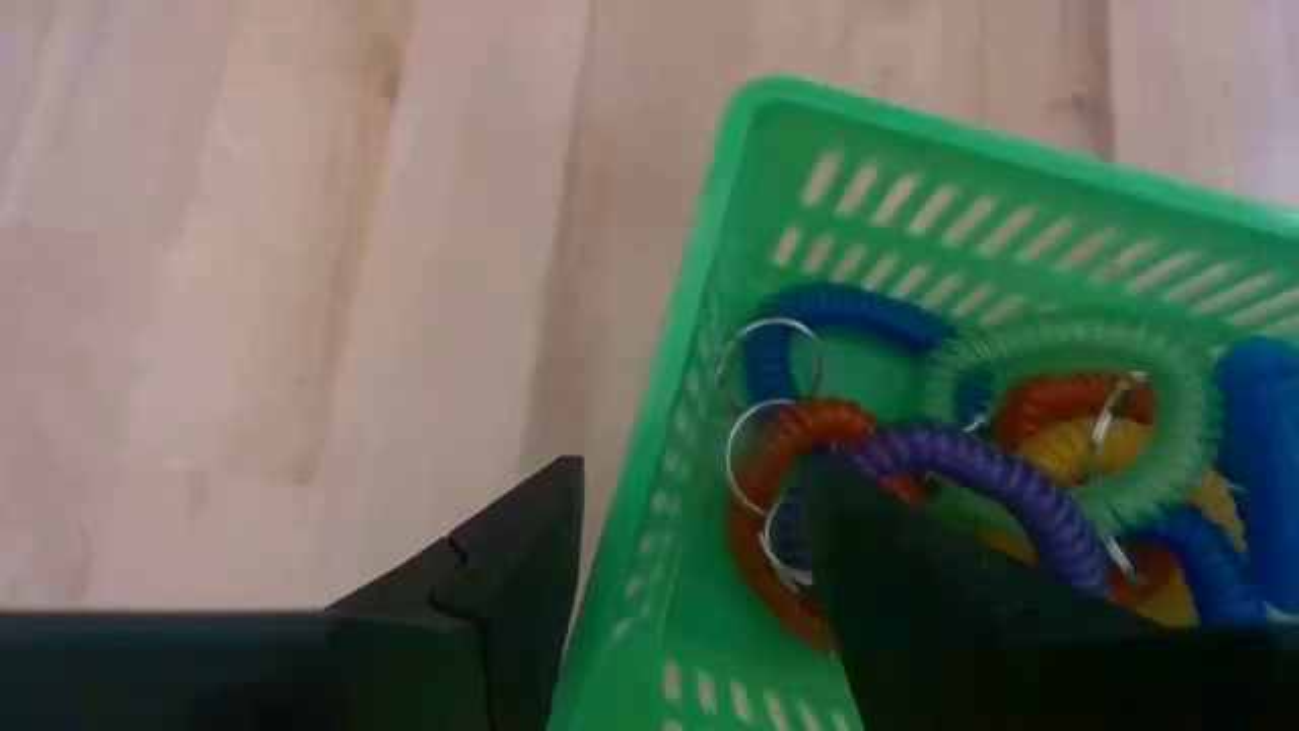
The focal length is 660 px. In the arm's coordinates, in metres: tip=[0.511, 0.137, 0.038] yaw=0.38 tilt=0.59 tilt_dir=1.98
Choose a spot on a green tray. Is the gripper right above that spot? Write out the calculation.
Green tray: pixel (896, 202)
Spot straight below the gripper: (695, 491)
Error right in the image ≈ 0.035 m
Error up in the image ≈ 0.050 m
Image right, in the arm's axes = (cos(yaw), sin(yaw)) = (cos(0.38), sin(0.38)) = (0.929, 0.371)
Image up, in the arm's axes = (-sin(yaw), cos(yaw)) = (-0.371, 0.929)
Move = error right · image right + error up · image up = 0.035 · (0.929, 0.371) + 0.050 · (-0.371, 0.929) = (0.014, 0.059) m
Goal = tip + move = (0.511, 0.137) + (0.014, 0.059) = (0.525, 0.196) m
Length of the move = √(0.014² + 0.059²) = 0.061 m
Lined up (within 0.02 m)? 0.061 ≥ 0.02, so no
